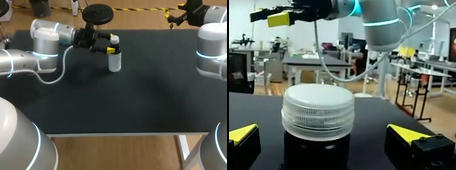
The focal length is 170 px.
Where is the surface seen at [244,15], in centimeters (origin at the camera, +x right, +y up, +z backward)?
(-239.9, 168.5, -351.7)

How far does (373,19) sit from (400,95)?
307.8 cm

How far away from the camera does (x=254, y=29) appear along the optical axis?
141.91 inches

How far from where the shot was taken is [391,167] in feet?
1.019

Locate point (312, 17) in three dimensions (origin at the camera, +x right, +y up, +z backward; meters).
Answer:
(-0.062, 0.146, -0.352)

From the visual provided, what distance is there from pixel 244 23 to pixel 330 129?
447.3cm

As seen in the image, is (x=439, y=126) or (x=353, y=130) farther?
(x=439, y=126)

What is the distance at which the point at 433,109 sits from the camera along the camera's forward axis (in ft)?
10.006

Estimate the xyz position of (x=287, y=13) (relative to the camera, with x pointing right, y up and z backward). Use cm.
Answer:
(-9.9, 13.0, -28.6)

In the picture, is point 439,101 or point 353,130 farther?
point 439,101

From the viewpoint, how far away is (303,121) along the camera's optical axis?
77 millimetres

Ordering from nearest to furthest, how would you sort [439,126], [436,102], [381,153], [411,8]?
[381,153] < [411,8] < [439,126] < [436,102]

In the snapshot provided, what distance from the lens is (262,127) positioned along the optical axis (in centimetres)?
41.6

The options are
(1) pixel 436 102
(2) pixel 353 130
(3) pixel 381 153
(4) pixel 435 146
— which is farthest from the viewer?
(1) pixel 436 102

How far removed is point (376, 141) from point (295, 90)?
1.211ft

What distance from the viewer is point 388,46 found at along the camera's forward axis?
0.454 m

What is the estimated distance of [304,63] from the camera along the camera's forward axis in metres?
1.470

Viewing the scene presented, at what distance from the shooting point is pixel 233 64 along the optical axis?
56.29 inches

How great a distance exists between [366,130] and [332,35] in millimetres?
3898

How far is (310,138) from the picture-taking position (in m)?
0.078

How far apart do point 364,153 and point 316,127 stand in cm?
31.9

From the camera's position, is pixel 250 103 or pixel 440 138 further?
pixel 250 103

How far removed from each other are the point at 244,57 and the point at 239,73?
0.181 m
